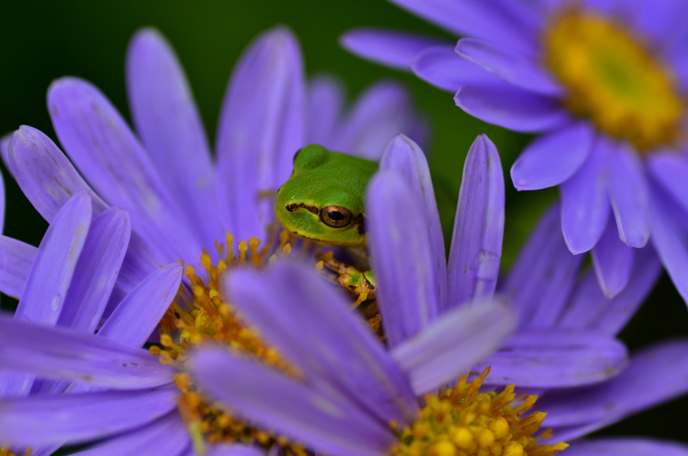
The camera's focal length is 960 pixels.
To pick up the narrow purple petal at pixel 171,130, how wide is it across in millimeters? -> around 6 mm
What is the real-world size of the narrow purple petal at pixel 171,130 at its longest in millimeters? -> around 21 mm
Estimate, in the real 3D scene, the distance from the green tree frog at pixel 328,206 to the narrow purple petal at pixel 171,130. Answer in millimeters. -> around 20 mm
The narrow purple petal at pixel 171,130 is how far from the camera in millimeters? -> around 90 mm
